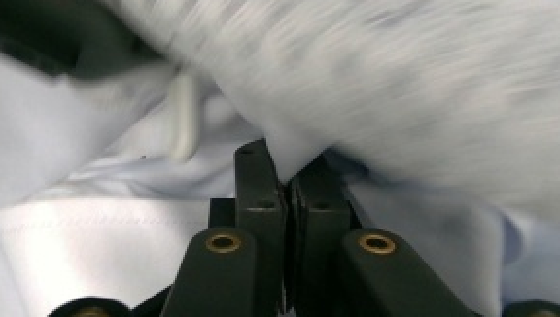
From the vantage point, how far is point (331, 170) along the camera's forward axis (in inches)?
3.61

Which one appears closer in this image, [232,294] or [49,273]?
[232,294]

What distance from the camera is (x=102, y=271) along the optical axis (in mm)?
95

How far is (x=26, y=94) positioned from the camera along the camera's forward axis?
135mm

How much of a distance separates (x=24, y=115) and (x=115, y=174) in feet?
0.179

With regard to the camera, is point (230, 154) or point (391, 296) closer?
point (391, 296)

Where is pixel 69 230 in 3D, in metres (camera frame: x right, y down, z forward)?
(-0.050, 0.017, 0.095)

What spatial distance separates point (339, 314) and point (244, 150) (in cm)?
4.3

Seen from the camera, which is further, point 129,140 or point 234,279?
point 129,140

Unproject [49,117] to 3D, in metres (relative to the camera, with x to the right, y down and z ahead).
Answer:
(-0.077, -0.014, 0.134)

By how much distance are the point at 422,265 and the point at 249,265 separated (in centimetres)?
2.7

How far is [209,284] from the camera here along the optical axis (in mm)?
60

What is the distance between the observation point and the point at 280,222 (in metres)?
0.078

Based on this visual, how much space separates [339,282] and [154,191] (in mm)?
52

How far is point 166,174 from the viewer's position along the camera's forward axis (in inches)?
4.16

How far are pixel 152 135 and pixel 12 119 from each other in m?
0.058

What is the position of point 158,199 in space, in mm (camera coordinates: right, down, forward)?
(-30, 10, 101)

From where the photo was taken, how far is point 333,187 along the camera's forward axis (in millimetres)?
85

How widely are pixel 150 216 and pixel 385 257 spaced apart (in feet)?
0.185

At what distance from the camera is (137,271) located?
97 millimetres

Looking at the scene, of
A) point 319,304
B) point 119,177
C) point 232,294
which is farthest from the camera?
point 119,177

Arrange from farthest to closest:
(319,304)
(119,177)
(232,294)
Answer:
(119,177)
(319,304)
(232,294)

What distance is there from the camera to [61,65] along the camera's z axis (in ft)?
0.237
